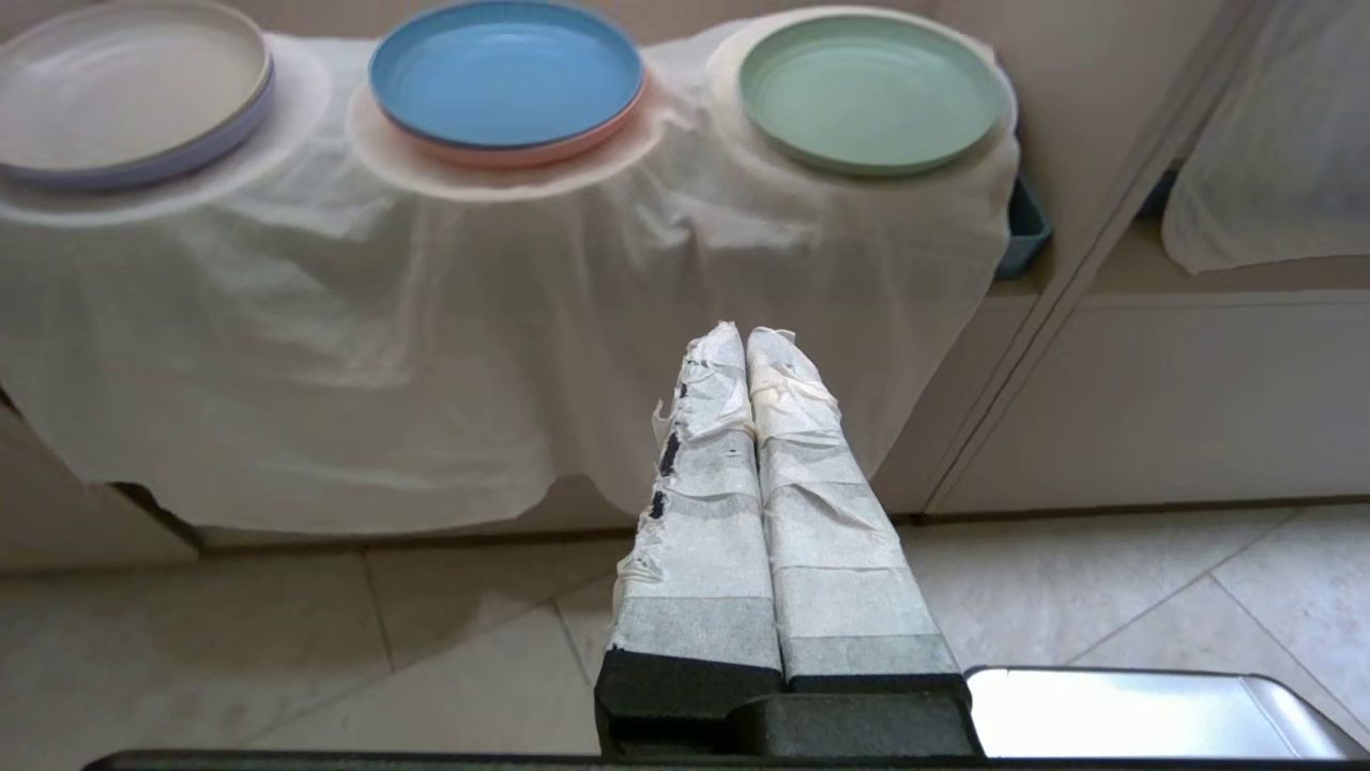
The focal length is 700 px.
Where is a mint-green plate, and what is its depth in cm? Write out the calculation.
Pixel: (871, 90)
Endpoints: (740, 82), (1009, 112)
Size in the image = √((1009 − 740)² + (112 − 82)²) = 271 px
True size ≈ 20.6 cm
Depth = focal length × true size ÷ size in the image = 700 × 20.6 ÷ 271 = 53.2 cm
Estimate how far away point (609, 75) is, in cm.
53.3
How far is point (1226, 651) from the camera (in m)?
0.77
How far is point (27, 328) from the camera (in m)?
0.48
